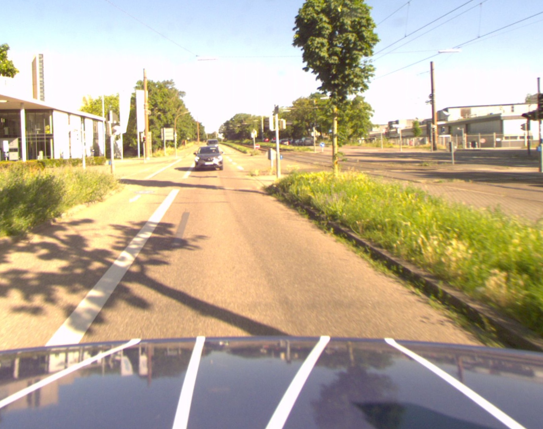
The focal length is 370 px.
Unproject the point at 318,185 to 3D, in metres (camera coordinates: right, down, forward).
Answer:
(1.25, -0.89, 11.29)

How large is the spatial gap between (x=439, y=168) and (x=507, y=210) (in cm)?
1431

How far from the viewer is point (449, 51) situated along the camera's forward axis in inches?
1168

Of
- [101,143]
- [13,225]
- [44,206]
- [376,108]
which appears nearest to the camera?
[13,225]

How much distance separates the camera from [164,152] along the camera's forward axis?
56.8 meters

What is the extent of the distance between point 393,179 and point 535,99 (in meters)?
6.86

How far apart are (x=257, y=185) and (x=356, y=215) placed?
9149 mm

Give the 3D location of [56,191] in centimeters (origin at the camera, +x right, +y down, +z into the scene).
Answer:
(-517, -48, 804)

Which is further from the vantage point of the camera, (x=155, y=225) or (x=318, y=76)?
(x=318, y=76)

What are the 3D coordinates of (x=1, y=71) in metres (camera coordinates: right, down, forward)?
(-10.80, -5.59, 12.31)

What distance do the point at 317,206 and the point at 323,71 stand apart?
4.02 metres

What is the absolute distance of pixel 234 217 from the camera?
8.91 metres

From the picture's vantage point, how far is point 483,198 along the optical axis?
11.4 m

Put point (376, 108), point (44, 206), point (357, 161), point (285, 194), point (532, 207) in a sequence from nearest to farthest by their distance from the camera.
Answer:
point (44, 206), point (532, 207), point (285, 194), point (357, 161), point (376, 108)

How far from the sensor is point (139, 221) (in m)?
8.10

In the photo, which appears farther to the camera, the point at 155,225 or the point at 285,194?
the point at 285,194

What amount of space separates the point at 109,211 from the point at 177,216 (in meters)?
2.07

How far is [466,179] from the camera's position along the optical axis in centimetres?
1634

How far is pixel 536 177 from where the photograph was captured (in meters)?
16.9

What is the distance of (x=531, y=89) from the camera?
17.4 meters

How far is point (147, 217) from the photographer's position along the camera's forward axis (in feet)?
28.4

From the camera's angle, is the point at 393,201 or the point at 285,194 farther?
the point at 285,194

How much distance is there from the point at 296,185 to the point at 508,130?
67.7 m
